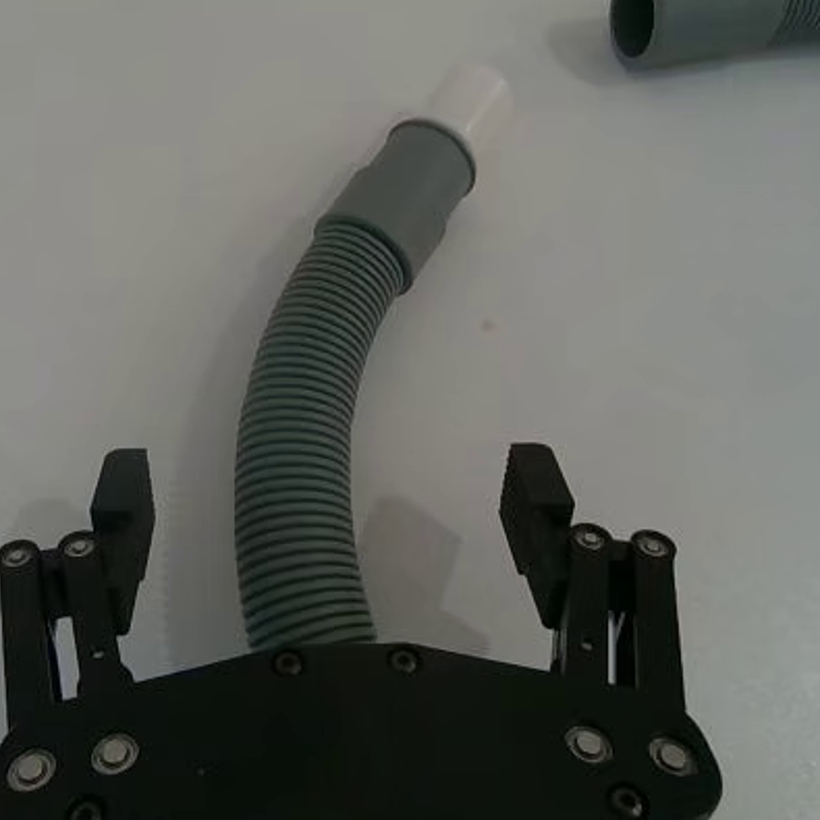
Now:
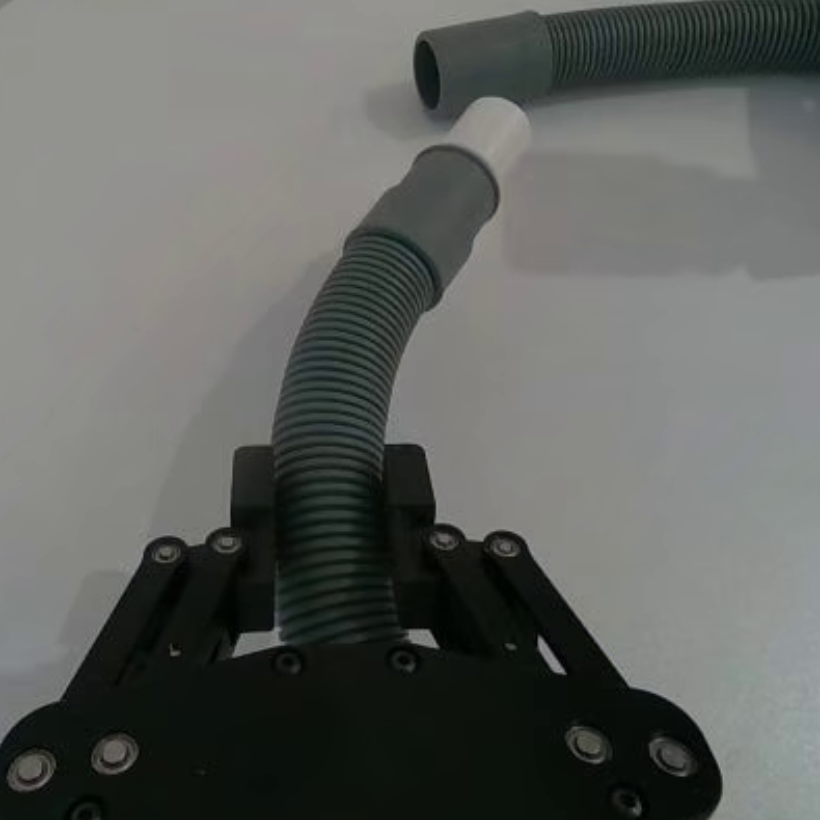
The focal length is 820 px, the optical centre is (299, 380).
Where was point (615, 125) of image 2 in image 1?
out of view
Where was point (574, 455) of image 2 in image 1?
[799, 470]
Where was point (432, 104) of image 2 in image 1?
[635, 50]
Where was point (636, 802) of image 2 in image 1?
on the gripper
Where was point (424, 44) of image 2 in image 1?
out of view
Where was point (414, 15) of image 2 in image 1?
out of view
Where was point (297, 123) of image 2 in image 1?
[478, 53]
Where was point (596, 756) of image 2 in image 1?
on the gripper
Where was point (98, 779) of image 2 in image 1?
on the gripper
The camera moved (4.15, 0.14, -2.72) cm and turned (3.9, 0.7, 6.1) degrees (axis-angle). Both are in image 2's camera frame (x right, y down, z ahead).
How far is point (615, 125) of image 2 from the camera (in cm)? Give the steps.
Match in image 1: out of view, so can't triangulate
Depth ≈ 28.9 cm
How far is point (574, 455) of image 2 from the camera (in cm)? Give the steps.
Match in image 1: (799, 470)
Lens distortion: small
Corrected for the turn = (799, 470) rotated by (-3.9, -0.7, -6.1) degrees = (799, 473)
Shift in x = 799 - 574 = 225 px
Pixels from centre = 799 - 299 = 500 px
Depth = (focal length × move right - pixels from centre × move ahead) / shift = (820 × 4.15 - 500 × (-2.72)) / 225 = (3403 - (-1360)) / 225 = 4763 / 225 = 21.2 cm
